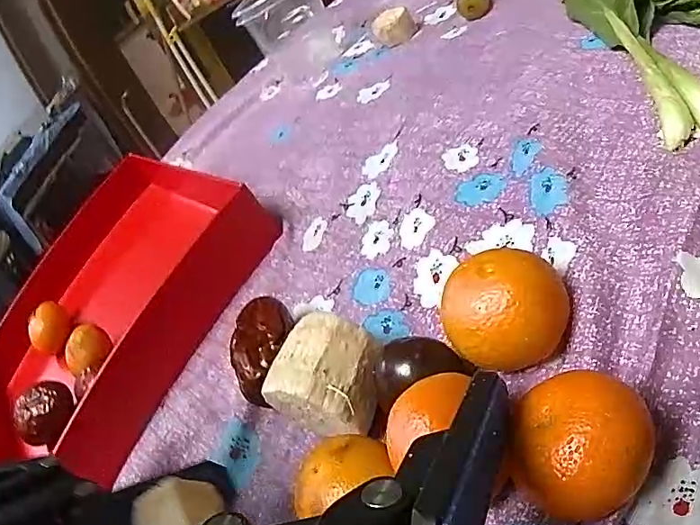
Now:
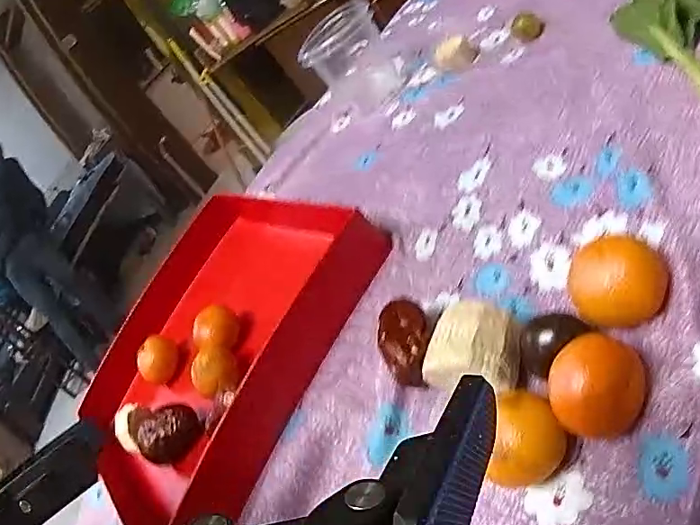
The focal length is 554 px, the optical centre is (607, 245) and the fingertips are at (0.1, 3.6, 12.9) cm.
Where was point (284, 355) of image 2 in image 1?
[148, 344]
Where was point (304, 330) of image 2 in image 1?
[170, 318]
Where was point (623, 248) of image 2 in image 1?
[514, 270]
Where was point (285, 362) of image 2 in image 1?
[148, 352]
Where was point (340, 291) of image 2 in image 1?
[216, 278]
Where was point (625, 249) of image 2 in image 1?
[516, 272]
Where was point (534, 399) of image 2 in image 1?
[373, 449]
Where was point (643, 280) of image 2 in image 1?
[534, 314]
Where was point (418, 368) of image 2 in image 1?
[259, 388]
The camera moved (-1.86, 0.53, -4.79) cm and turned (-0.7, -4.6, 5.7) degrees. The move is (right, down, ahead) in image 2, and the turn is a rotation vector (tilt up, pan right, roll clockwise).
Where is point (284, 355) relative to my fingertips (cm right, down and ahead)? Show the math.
Match in image 1: (148, 344)
Lens distortion: too large to triangulate
Estimated depth: about 24.1 cm
Right of the camera: about -16.3 cm
Down from the camera: about 5.5 cm
From the fingertips = (right, down, depth) - fingertips = (-16.3, 5.5, 24.1) - (0.1, 3.6, 12.9) = (-16.4, 1.9, 11.2) cm
Would the fingertips close on that exact spot? no
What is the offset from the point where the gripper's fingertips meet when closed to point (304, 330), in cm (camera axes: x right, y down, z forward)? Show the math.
Match in image 1: (170, 318)
Lens distortion: too large to triangulate
Estimated depth: about 25.1 cm
Right of the camera: about -15.5 cm
Down from the camera: about 4.3 cm
From the fingertips = (right, down, depth) - fingertips = (-15.5, 4.3, 25.1) - (0.1, 3.6, 12.9) = (-15.6, 0.7, 12.2) cm
Would the fingertips close on that exact spot? no
